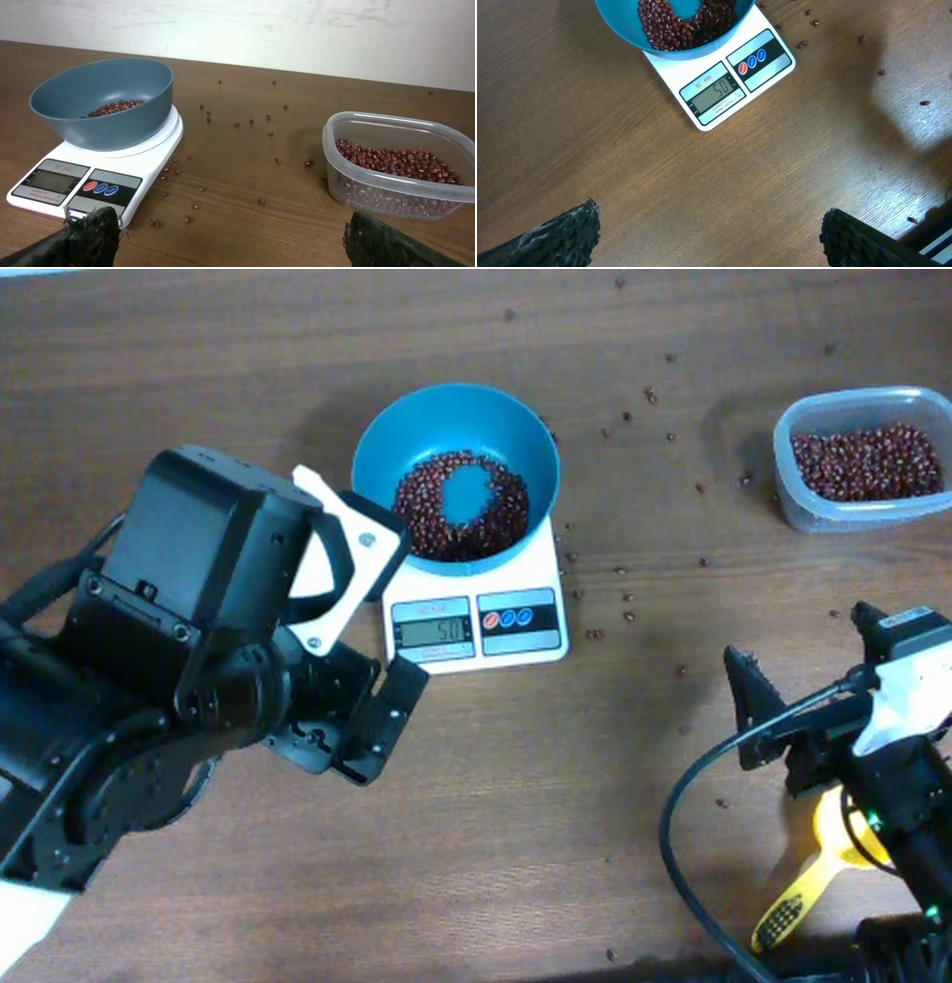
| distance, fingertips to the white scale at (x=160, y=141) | 0.255 m |
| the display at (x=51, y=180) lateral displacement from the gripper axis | left 0.224 m |
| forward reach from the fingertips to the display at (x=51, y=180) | 0.165 m |
